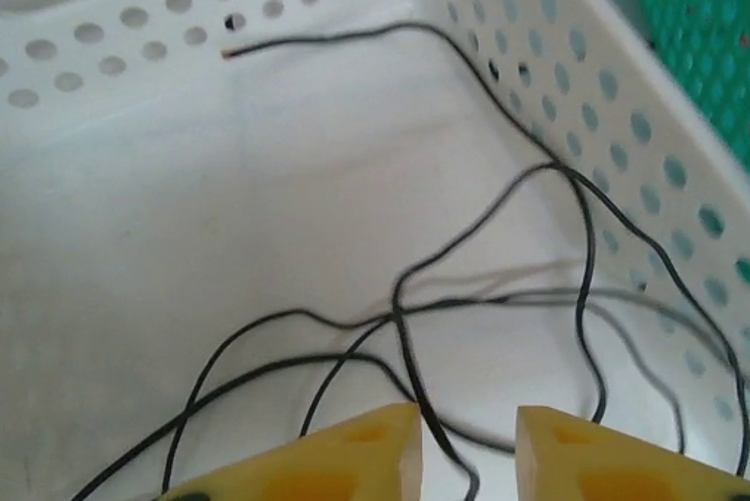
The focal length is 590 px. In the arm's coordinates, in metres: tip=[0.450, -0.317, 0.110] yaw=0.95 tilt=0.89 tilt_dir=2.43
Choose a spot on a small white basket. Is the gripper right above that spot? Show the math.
Small white basket: at (610, 84)
Where the gripper would land: (432, 456)
Gap right in the picture ≈ 0.039 m
Gap up in the picture ≈ 0.086 m
Picture right, in the arm's axes = (cos(yaw), sin(yaw)) = (cos(0.95), sin(0.95)) = (0.582, 0.813)
Picture up, in the arm's axes = (-sin(yaw), cos(yaw)) = (-0.813, 0.582)
Move = gap right × picture right + gap up × picture up = 0.039 × (0.582, 0.813) + 0.086 × (-0.813, 0.582) = (-0.047, 0.082) m
New position = tip + move = (0.450, -0.317) + (-0.047, 0.082) = (0.403, -0.235) m
Length of the move = √((-0.047)² + 0.082²) = 0.095 m
Lined up (within 0.02 m)? 0.095 ≥ 0.02, so no
